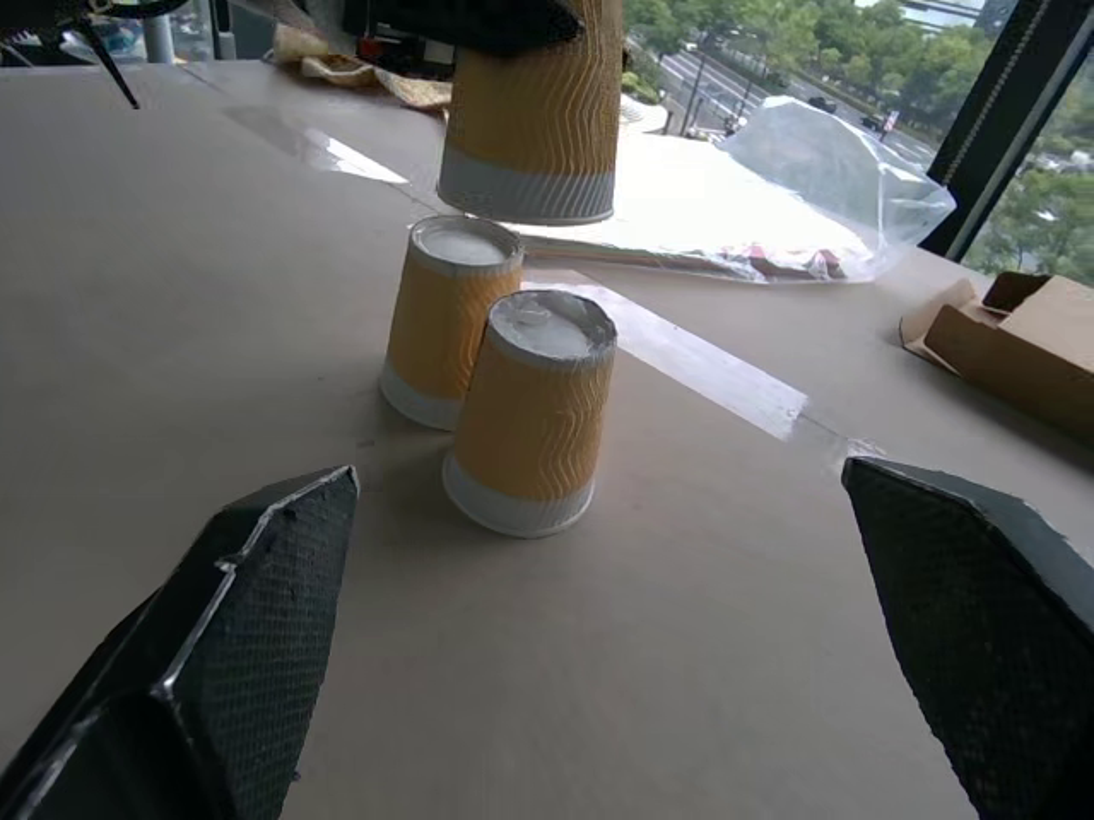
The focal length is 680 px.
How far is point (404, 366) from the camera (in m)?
0.317
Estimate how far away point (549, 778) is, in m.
0.200
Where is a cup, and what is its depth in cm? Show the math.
Pixel: (522, 460)
Edge pixels: (503, 531), (573, 295)
Size in the image = sqrt((573 - 503)^2 + (531 - 295)^2) = 246 px
True size ≈ 10.0 cm
Distance = focal length * true size / size in the image = 680 * 10.0 / 246 = 27.6 cm
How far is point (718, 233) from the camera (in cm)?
54.9
